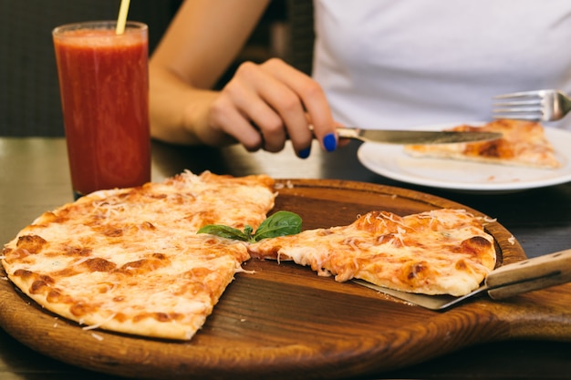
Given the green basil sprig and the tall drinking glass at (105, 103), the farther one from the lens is the tall drinking glass.
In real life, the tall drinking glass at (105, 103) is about 4.8in long.
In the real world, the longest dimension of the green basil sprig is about 2.6in.
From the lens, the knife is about 34.7in away.
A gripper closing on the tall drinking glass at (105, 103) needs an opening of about 2.4in.
